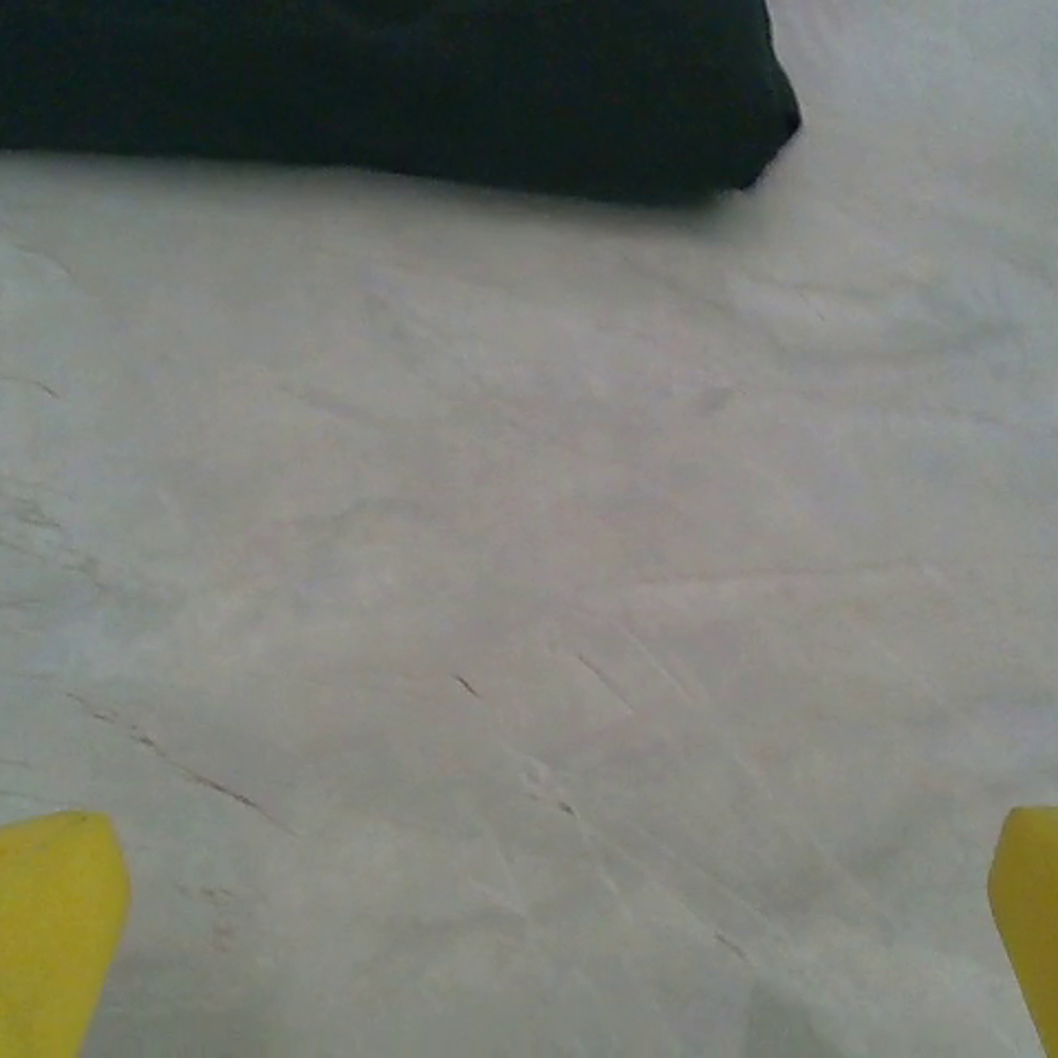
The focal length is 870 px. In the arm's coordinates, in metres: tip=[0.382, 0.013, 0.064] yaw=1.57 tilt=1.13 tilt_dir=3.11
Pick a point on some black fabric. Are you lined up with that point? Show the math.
Black fabric: pixel (578, 98)
Where the gripper would land if lowered vertically: (534, 956)
Offset right in the picture ≈ 0.009 m
Offset up in the picture ≈ 0.190 m
Picture right, in the arm's axes = (cos(yaw), sin(yaw)) = (cos(1.57), sin(1.57)) = (0.001, 1.000)
Picture up, in the arm's axes = (-sin(yaw), cos(yaw)) = (-1.000, 0.001)
Move = offset right · picture right + offset up · picture up = 0.009 · (0.001, 1.000) + 0.190 · (-1.000, 0.001) = (-0.190, 0.009) m
Target = tip + move = (0.382, 0.013) + (-0.190, 0.009) = (0.192, 0.022) m
Distance to move = √((-0.190)² + 0.009²) = 0.190 m
Lined up (within 0.02 m)? 0.190 ≥ 0.02, so no
